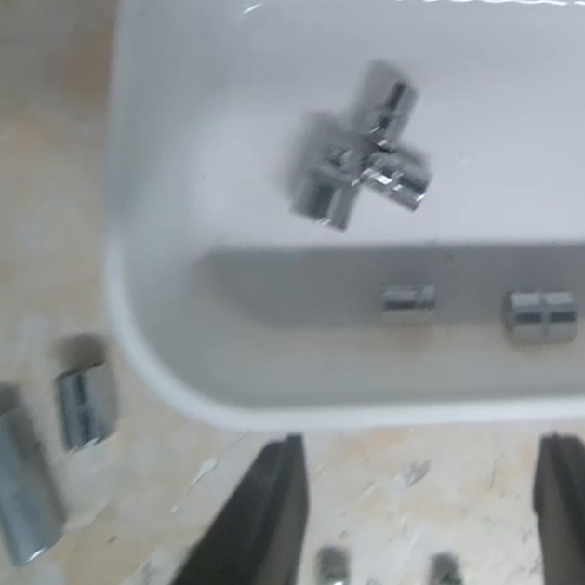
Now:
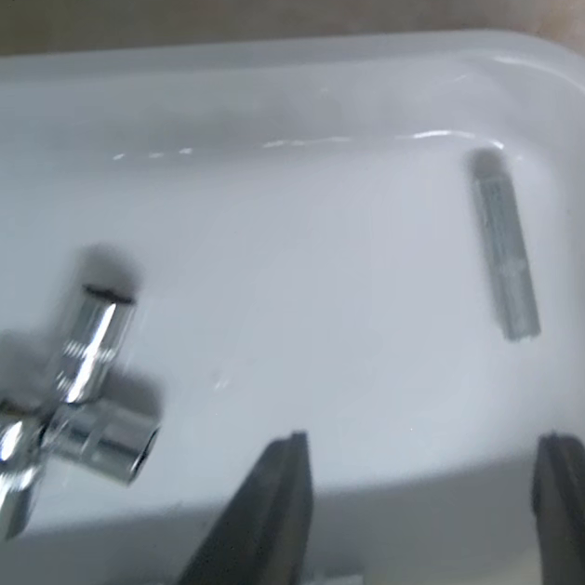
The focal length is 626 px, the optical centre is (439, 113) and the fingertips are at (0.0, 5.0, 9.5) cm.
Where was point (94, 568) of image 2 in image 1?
[376, 276]
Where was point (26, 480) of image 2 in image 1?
[353, 191]
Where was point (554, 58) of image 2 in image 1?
out of view
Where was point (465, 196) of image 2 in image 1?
out of view
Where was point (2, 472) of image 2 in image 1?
[345, 175]
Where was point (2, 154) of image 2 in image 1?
out of view
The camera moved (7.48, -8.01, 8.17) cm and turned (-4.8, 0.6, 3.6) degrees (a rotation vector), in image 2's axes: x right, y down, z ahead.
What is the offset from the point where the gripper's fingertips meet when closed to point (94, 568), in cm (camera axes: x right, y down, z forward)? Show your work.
Match in image 1: (376, 276)
Lens distortion: small
Corrected for the turn = (376, 276) rotated by (4.8, -0.6, -3.6) degrees = (379, 225)
Parallax in y = 225 - 568 = -343 px
Pixels from centre = 225 - 113 = 112 px
Depth = (focal length · move down - pixels from centre · move ahead) / parallax = (626 · (-8.01) - 112 · 8.17) / (-343) = (-5014.26 - 915.04) / (-343) = -5929.3 / (-343) = 17.3 cm
Right of the camera ≈ -9.5 cm
Down from the camera ≈ 11.8 cm
Offset = (right, down, depth) - fingertips = (-9.5, 11.8, 17.3) - (0.0, 5.0, 9.5) = (-9.5, 6.8, 7.8) cm
Between the fingers? no
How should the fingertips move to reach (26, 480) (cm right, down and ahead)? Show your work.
Match in image 1: (353, 191)
Lens distortion: small
Corrected for the turn = (353, 191) rotated by (4.8, -0.6, -3.6) degrees = (350, 144)
Parallax in y = 144 - 480 = -336 px
Pixels from centre = 144 - 113 = 31 px
Depth = (focal length · move down - pixels from centre · move ahead) / parallax = (626 · (-8.01) - 31 · 8.17) / (-336) = (-5014.26 - 253.27) / (-336) = -5267.53 / (-336) = 15.7 cm
Right of the camera ≈ -10.4 cm
Down from the camera ≈ 8.6 cm
Offset = (right, down, depth) - fingertips = (-10.4, 8.6, 15.7) - (0.0, 5.0, 9.5) = (-10.4, 3.6, 6.2) cm
Between the fingers? no
